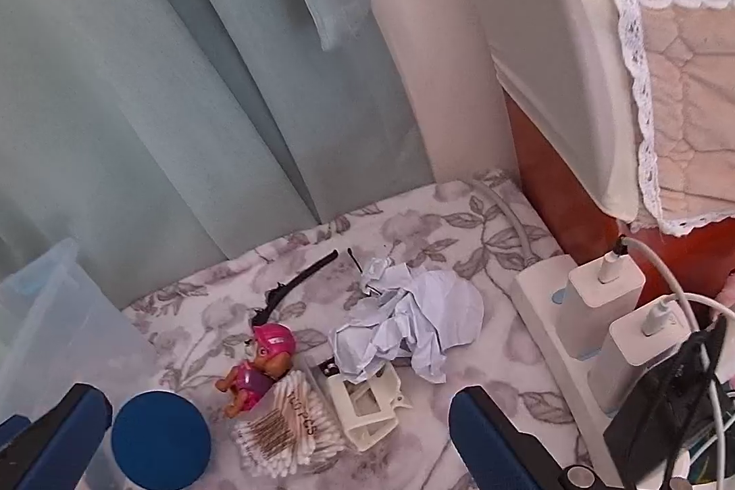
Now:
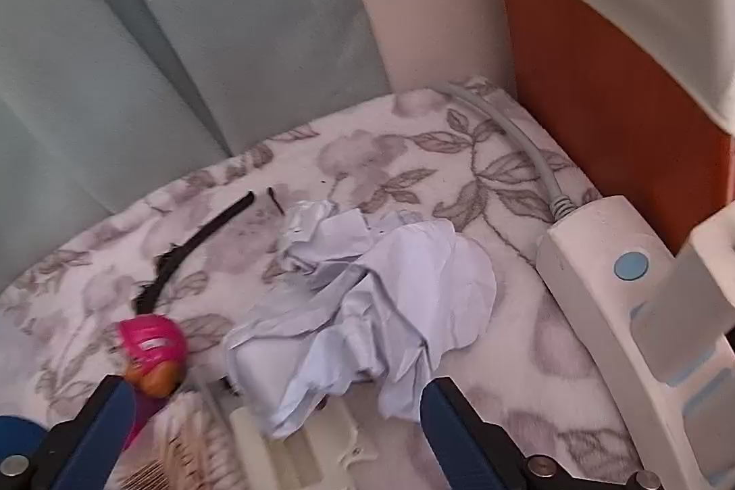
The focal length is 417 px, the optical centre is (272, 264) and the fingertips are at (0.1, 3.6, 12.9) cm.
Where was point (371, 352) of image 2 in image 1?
[409, 332]
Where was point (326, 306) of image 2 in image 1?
[387, 312]
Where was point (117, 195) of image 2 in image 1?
[235, 246]
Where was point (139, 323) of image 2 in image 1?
[267, 327]
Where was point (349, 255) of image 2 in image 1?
[399, 286]
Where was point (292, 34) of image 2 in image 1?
[368, 143]
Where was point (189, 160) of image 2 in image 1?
[290, 225]
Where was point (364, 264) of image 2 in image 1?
[406, 289]
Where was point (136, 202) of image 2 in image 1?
[248, 252]
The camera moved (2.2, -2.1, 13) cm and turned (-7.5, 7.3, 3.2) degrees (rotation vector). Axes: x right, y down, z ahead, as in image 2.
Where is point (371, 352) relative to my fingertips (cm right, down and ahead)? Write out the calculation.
Match in image 1: (409, 332)
Lens distortion: small
Without the rotation = (409, 332) rotated by (7.5, -7.3, -3.2) degrees = (353, 270)
Shift in y = 270 - 352 = -82 px
Pixels from centre = 270 - 264 = 6 px
Depth = (focal length · move down - pixels from centre · move ahead) / shift = (417 · (-2.1) - 6 · 13) / (-82) = (-875.7 - 78) / (-82) = -953.7 / (-82) = 11.6 cm
Right of the camera ≈ 2.9 cm
Down from the camera ≈ 2.5 cm
From the fingertips = (right, down, depth) - fingertips = (2.9, 2.5, 11.6) - (0.1, 3.6, 12.9) = (2.8, -1.1, -1.3) cm
Is that point where the fingertips would close? maybe
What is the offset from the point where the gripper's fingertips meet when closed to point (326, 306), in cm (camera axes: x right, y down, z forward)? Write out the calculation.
Match in image 1: (387, 312)
Lens distortion: small
Without the rotation = (387, 312) rotated by (7.5, -7.3, -3.2) degrees = (332, 252)
Shift in y = 252 - 306 = -54 px
Pixels from centre = 252 - 264 = -12 px
Depth = (focal length · move down - pixels from centre · move ahead) / shift = (417 · (-2.1) - (-12) · 13) / (-54) = (-875.7 - (-156)) / (-54) = -719.7 / (-54) = 13.3 cm
Right of the camera = (x - centre x) · depth / focal length = (326 - 272) · 13.3 / 417 = 1.7 cm
Down from the camera = (y - centre y) · depth / focal length = (306 - 264) · 13.3 / 417 = 1.3 cm
From the fingertips = (right, down, depth) - fingertips = (1.7, 1.3, 13.3) - (0.1, 3.6, 12.9) = (1.6, -2.3, 0.4) cm
Is that point where the fingertips would close? no
